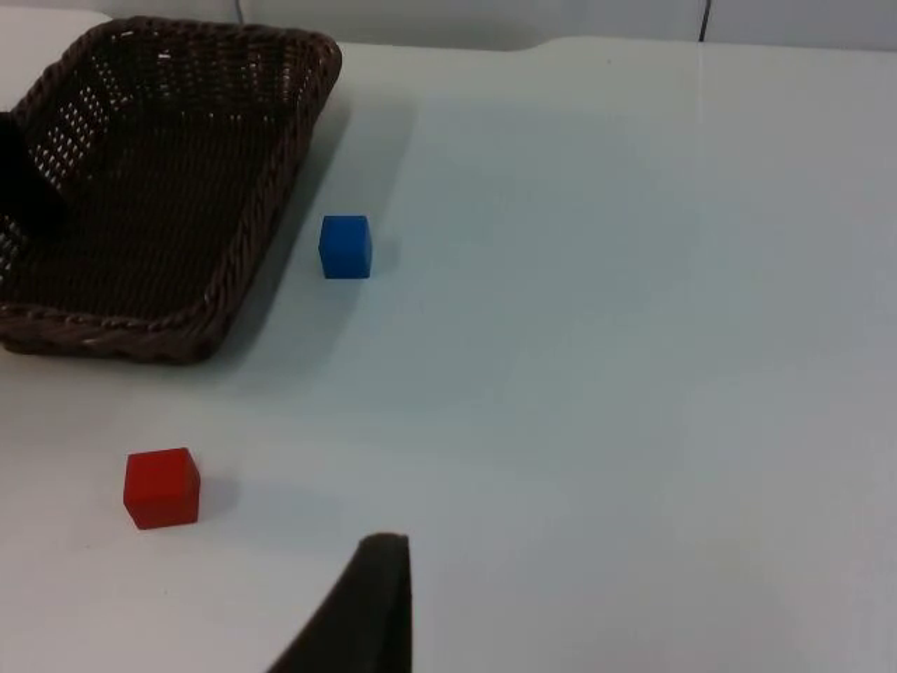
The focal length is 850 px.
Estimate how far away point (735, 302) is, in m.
0.525
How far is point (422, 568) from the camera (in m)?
0.416
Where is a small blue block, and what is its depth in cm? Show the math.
Pixel: (346, 246)
Edge pixels: (345, 215), (345, 278)
Apparent size = 278 − 215 = 63 px
Real size ≈ 3.9 cm
Distance = focal length × real size / apparent size = 850 × 3.9 / 63 = 52.6 cm
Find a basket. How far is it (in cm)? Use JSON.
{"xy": [156, 184], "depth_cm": 60.0}
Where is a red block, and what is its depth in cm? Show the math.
Pixel: (161, 485)
Edge pixels: (158, 450), (165, 526)
Apparent size = √((165 − 158)² + (526 − 450)²) = 76 px
Real size ≈ 3.9 cm
Distance = focal length × real size / apparent size = 850 × 3.9 / 76 = 43.6 cm
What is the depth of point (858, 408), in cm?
47.2
